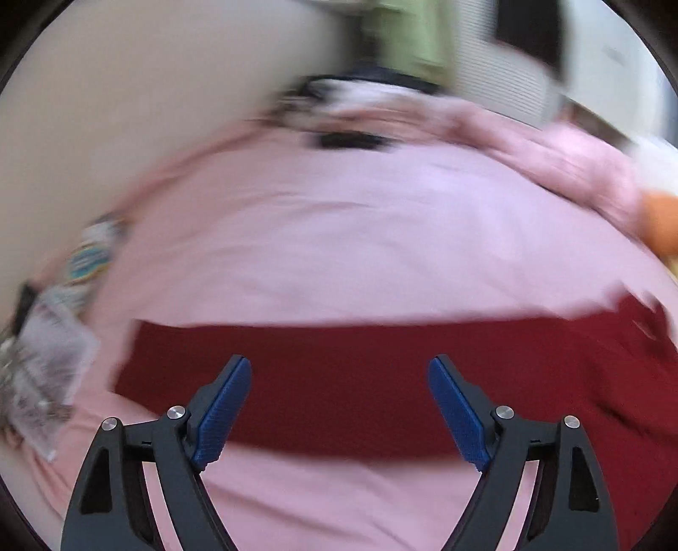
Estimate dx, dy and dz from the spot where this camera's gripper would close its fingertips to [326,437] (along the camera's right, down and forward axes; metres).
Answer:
(-0.008, 0.070, 0.032)

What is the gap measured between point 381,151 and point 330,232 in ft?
1.148

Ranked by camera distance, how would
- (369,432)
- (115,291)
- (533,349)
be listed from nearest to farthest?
(369,432) → (533,349) → (115,291)

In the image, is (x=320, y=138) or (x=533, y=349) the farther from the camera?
(x=320, y=138)

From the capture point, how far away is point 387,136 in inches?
24.10

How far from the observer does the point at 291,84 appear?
2.199 feet

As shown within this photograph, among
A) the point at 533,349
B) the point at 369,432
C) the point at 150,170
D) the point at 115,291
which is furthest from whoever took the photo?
the point at 150,170

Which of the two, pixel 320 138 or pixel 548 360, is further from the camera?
pixel 320 138

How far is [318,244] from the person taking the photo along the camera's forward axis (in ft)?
1.024

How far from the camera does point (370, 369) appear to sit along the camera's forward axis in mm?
199

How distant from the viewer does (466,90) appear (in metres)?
0.991

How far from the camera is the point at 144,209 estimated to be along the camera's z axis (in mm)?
351

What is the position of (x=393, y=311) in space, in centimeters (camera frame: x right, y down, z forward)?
(5.2, 2.3, 24.4)

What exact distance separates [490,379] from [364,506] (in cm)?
14.0

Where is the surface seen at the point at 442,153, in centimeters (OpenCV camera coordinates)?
(27.0, -34.8, 57.5)

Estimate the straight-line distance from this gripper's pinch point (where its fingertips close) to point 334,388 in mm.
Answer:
71

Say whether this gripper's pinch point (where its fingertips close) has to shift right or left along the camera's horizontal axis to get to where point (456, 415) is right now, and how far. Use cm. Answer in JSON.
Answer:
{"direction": "right", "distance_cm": 4.1}

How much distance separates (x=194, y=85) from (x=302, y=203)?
441 millimetres

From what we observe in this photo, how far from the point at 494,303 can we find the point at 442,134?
0.678 meters

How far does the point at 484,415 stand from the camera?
66 mm

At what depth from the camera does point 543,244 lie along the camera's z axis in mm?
330

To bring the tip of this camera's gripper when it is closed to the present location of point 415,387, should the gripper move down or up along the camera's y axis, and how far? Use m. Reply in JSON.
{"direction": "down", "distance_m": 0.042}

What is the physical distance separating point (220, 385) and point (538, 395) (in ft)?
0.773

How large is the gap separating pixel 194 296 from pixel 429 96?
0.851 meters

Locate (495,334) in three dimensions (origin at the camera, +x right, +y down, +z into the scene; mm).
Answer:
(148, 43, 210)

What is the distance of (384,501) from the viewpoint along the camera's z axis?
13.2 centimetres

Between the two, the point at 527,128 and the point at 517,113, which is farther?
the point at 517,113
